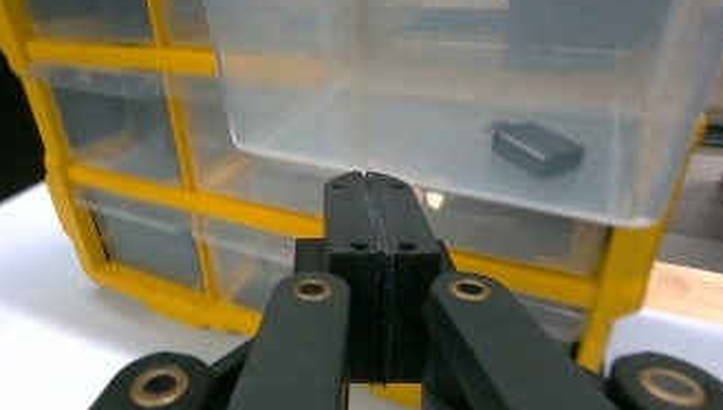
[INFO] farther object (the spot at column 713, row 153 | the spot at column 47, row 305): the spot at column 713, row 153
[INFO] the spot at column 102, row 309 camera range: 15 inches
[INFO] depth to the spot at column 660, row 234: 8 inches
[INFO] spatial distance the spot at column 713, row 153 to the spot at column 153, row 29: 58 inches
[INFO] the spot at column 102, row 309 to the spot at column 7, row 139 dist: 49 inches
[INFO] camera proximity the spot at column 7, row 139 vs the spot at column 153, row 29: the spot at column 153, row 29
[INFO] the spot at column 179, row 126 camera range: 11 inches
